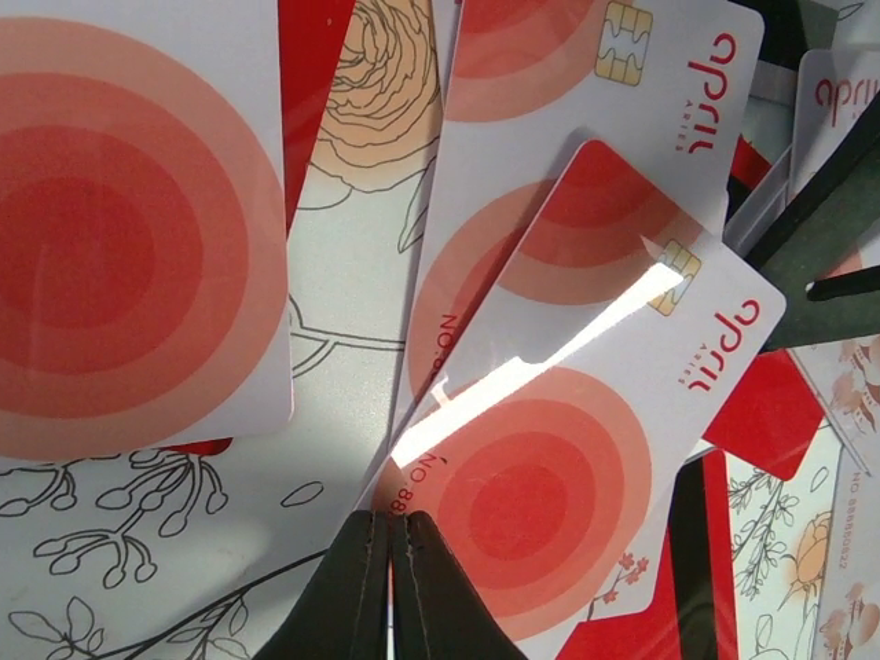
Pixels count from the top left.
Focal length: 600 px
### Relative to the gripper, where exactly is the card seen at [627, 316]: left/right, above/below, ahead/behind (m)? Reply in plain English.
Move 0.040 m right, 0.030 m up and 0.021 m forward.

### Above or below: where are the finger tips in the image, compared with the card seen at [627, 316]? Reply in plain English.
The finger tips appear below the card seen at [627, 316] in the image.

